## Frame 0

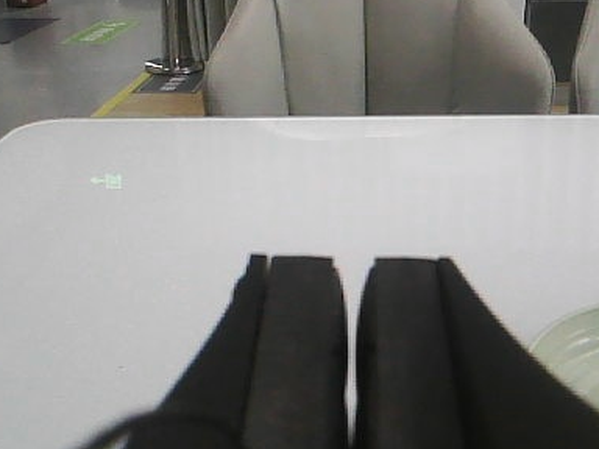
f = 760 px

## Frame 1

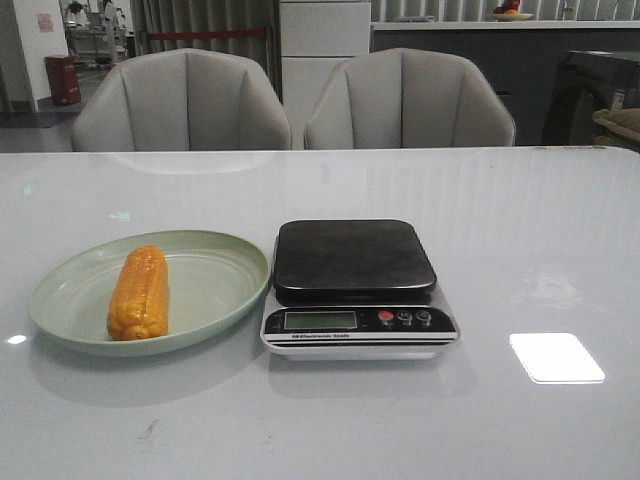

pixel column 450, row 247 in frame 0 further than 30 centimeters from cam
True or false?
true

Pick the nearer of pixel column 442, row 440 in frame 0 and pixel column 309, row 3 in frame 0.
pixel column 442, row 440 in frame 0

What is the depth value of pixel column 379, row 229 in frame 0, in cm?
roughly 61.5 centimeters

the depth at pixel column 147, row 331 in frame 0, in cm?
roughly 50.1 centimeters

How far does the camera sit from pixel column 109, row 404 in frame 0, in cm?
roughly 44.0 centimeters

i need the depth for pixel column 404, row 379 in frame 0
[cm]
roughly 8.9 centimeters

